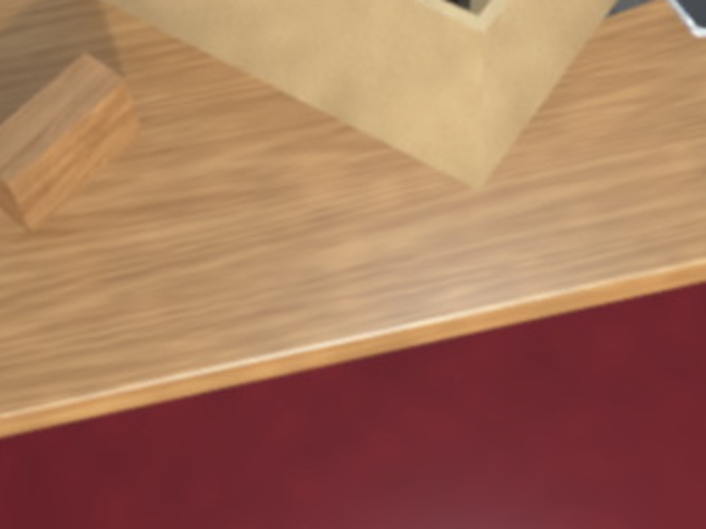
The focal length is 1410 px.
the spot at (448,28) depth (inches)	34
the spot at (492,517) camera depth (inches)	65
the spot at (484,115) ↔ the spot at (492,517) distance (inches)	33
the spot at (78,140) camera range (inches)	39
distance from the spot at (448,28) to the spot at (82,361) (inches)	13
depth to the spot at (515,334) (inches)	70
the spot at (484,115) depth from viewpoint (inches)	37
estimated depth of the spot at (386,234) (inches)	39
